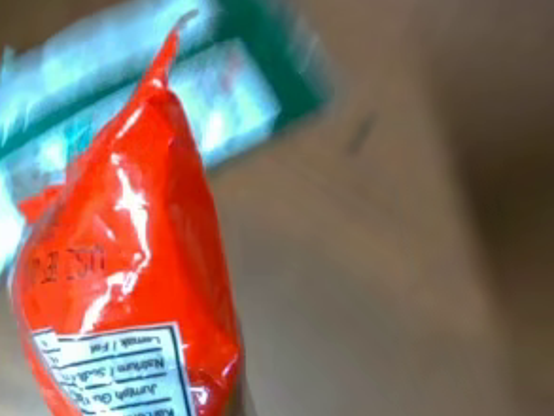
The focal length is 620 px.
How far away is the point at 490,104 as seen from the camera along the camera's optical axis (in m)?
0.412

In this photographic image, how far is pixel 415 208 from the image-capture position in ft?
1.319

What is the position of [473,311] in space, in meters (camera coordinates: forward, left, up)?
(0.385, -0.112, -0.061)

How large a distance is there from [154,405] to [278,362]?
32.6cm

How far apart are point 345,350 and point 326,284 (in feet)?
0.139

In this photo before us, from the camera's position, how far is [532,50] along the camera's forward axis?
41.6 cm

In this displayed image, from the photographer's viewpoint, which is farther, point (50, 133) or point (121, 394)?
point (50, 133)

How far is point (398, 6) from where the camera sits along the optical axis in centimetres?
43.3

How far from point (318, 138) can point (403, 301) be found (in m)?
0.116

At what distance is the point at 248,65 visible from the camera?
1.380 ft

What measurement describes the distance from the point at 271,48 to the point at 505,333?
0.751 feet

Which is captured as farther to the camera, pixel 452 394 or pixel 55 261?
pixel 452 394

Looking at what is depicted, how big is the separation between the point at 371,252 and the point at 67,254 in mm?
335

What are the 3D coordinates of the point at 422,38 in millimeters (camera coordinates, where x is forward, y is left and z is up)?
(426, -88, 106)

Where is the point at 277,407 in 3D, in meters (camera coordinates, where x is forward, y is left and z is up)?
(0.384, 0.001, -0.125)

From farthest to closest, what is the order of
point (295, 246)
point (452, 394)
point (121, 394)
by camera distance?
point (295, 246) → point (452, 394) → point (121, 394)

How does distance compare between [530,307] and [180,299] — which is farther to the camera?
[530,307]

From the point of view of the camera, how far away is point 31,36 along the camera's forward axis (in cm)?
46.4

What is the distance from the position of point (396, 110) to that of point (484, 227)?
0.090 metres

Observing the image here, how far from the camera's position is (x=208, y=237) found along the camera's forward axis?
0.080m

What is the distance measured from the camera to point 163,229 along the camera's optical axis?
7.4cm

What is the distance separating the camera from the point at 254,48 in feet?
1.397

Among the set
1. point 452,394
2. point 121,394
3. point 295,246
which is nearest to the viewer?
point 121,394
